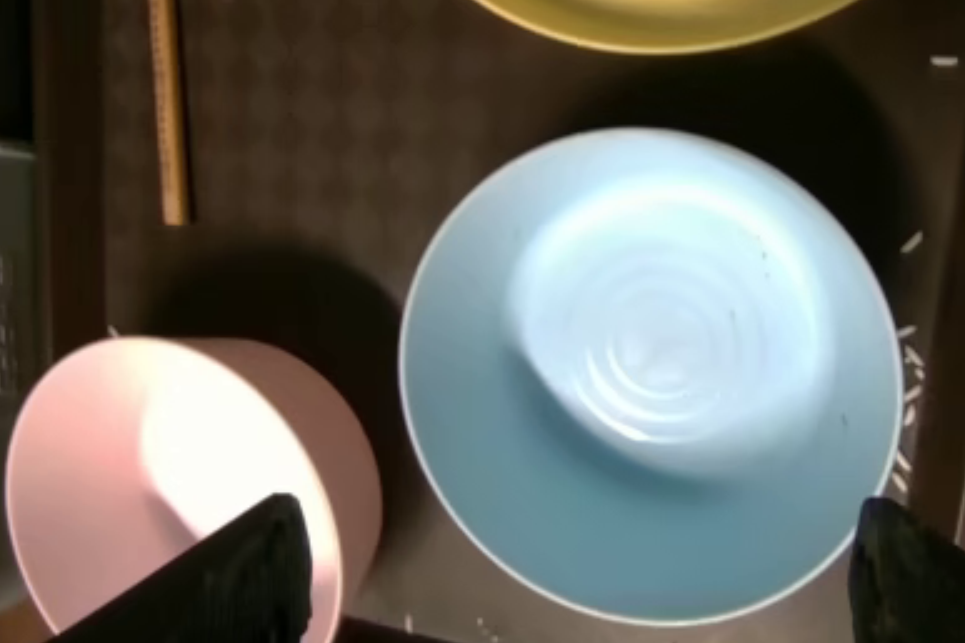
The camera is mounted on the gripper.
the pink bowl @ (173, 429) camera depth: 28.7 centimeters
3D distance between the pink bowl @ (173, 429) and the light-blue bowl @ (653, 349): 17.6 centimeters
the light-blue bowl @ (653, 349) width across: 11.9 centimeters
